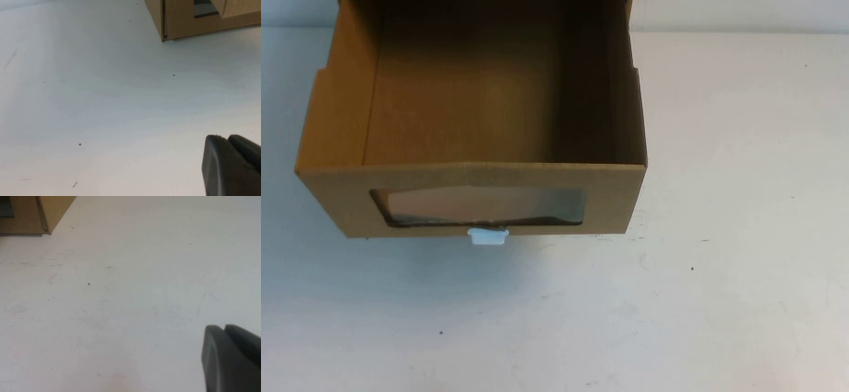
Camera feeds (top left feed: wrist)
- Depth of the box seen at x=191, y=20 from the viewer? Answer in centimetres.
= 40
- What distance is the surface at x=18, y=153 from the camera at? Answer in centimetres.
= 30
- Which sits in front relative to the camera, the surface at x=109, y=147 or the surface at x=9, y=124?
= surface at x=109, y=147
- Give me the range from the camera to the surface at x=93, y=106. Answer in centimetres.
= 34
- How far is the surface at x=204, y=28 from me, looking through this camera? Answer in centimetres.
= 41
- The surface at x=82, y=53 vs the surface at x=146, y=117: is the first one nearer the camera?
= No
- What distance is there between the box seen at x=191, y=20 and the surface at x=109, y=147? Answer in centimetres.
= 24
